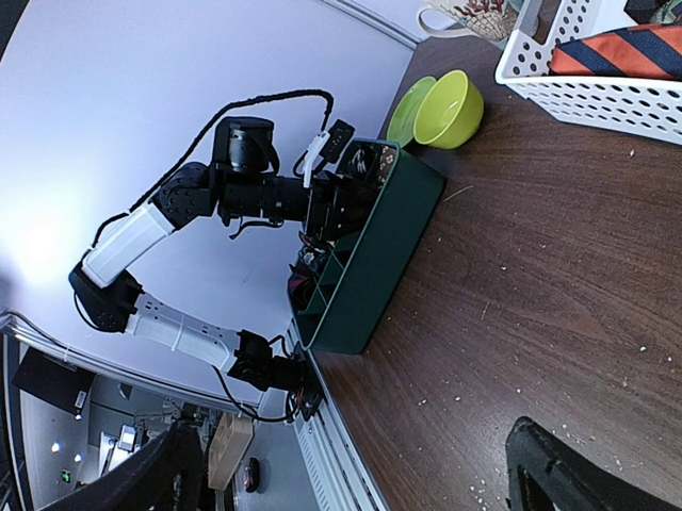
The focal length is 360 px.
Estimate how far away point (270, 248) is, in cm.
80.9
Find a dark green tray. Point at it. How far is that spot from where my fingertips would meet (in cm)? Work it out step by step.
Where the fingertips would meet: at (352, 446), depth ≈ 9.2 cm
Dark green tray: at (366, 266), depth ≈ 44.4 cm
Forward = object depth - fingertip depth = 44.4 - 9.2 = 35.2 cm
Right of the fingertips ≈ 2.2 cm
Down from the fingertips ≈ -3.8 cm
Total distance = sqrt(forward^2 + right^2 + down^2) = sqrt(35.2^2 + 2.2^2 + (-3.8)^2) = 35.5 cm
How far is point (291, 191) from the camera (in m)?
0.444
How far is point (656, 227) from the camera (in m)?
0.186
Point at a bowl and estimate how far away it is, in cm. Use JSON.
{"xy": [453, 130], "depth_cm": 40.1}
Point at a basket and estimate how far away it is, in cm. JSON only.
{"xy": [643, 106], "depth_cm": 16.7}
